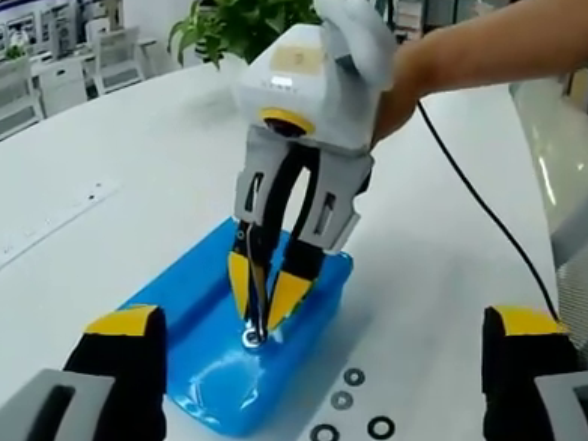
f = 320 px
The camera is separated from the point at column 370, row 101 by 6.1 in.
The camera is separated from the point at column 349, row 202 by 7.5 in.
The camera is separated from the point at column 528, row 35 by 5.9 in.
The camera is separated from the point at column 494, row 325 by 3.5 in.
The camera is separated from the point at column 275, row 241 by 8.7 in.
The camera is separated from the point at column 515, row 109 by 29.6 in.
